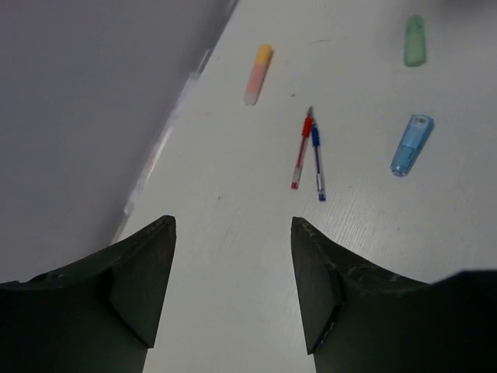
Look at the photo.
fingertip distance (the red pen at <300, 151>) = 13 inches
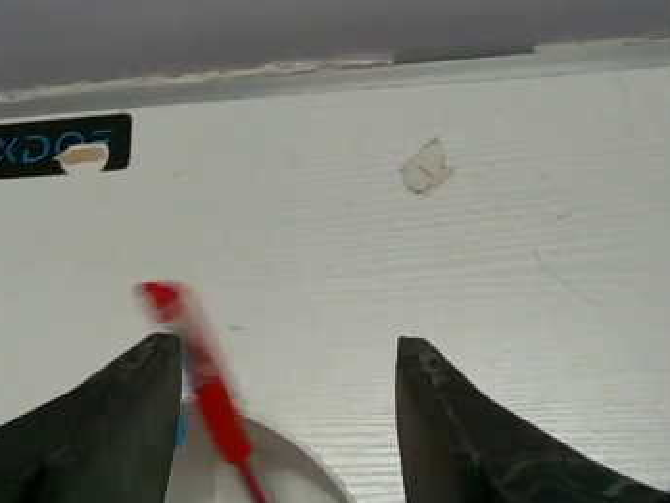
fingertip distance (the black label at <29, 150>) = 12 inches
